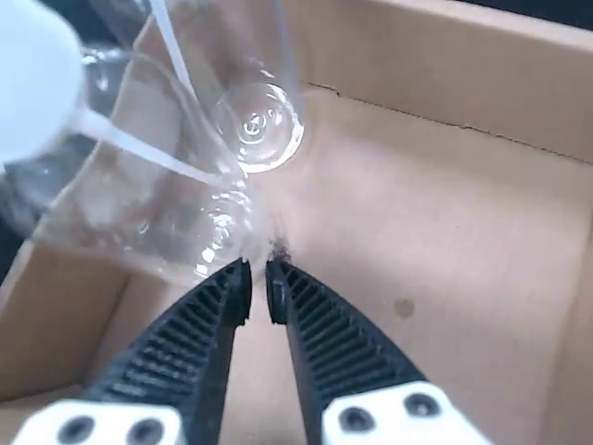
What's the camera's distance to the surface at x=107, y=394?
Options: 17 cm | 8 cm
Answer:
8 cm
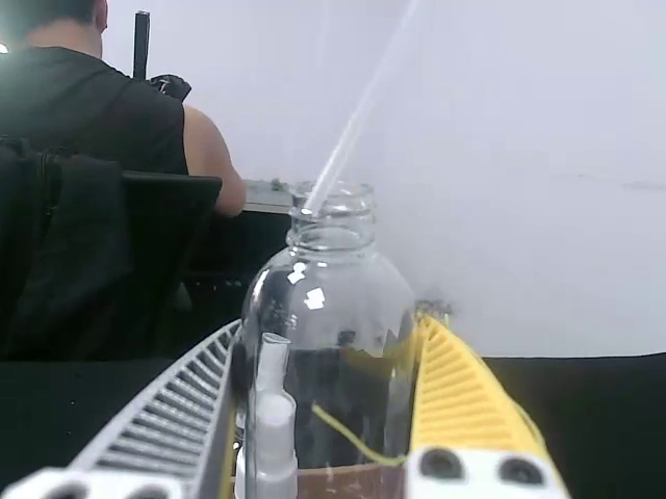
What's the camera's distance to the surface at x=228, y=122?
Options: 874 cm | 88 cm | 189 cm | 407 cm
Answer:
189 cm
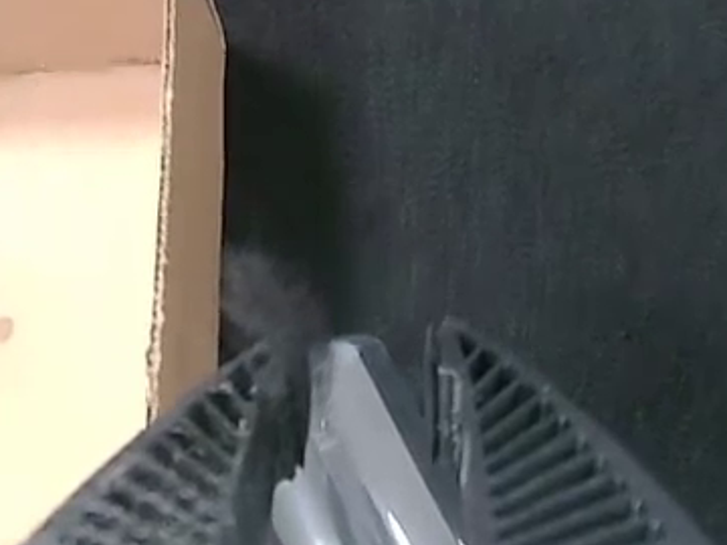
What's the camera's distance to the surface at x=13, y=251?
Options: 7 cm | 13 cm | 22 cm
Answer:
22 cm
